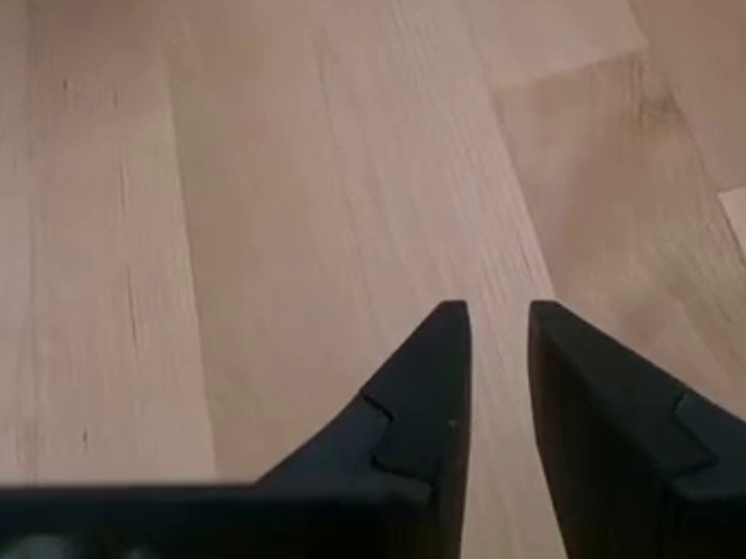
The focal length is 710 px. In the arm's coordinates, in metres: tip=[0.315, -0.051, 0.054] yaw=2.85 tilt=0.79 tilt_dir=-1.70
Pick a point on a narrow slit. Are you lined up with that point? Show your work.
Narrow slit: at (496, 370)
Going straight down, the gripper lands at: (531, 407)
Gap right in the image ≈ -0.008 m
Gap up in the image ≈ 0.009 m
Image right, in the arm's axes = (cos(yaw), sin(yaw)) = (cos(2.85), sin(2.85)) = (-0.958, 0.287)
Image up, in the arm's axes = (-sin(yaw), cos(yaw)) = (-0.287, -0.958)
Move = gap right · image right + gap up · image up = -0.008 · (-0.958, 0.287) + 0.009 · (-0.287, -0.958) = (0.005, -0.011) m
New position = tip + move = (0.315, -0.051) + (0.005, -0.011) = (0.320, -0.062) m
Distance to move = √(0.005² + (-0.011)²) = 0.012 m
Lined up (within 0.02 m)? 0.012 < 0.02, so yes
